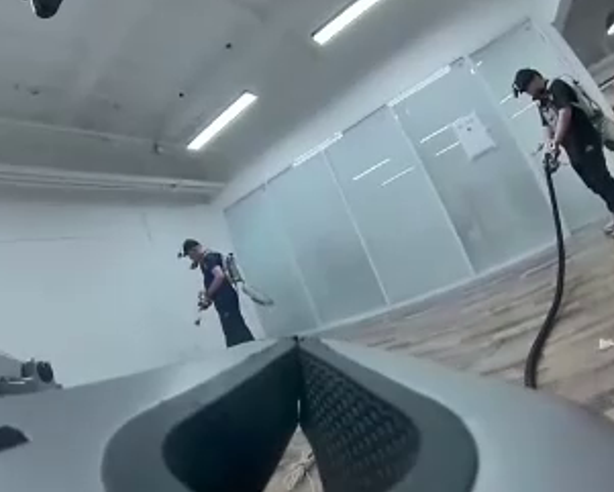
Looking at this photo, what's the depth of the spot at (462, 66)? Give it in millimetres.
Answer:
It's roughly 3187 mm from the lens.
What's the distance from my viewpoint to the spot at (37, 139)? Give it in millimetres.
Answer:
3407 mm or so.
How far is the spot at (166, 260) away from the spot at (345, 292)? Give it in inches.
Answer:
~109.1 in
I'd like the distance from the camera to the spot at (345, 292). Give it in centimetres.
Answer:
442.1 cm, roughly.
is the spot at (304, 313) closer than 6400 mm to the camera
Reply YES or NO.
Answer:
YES.
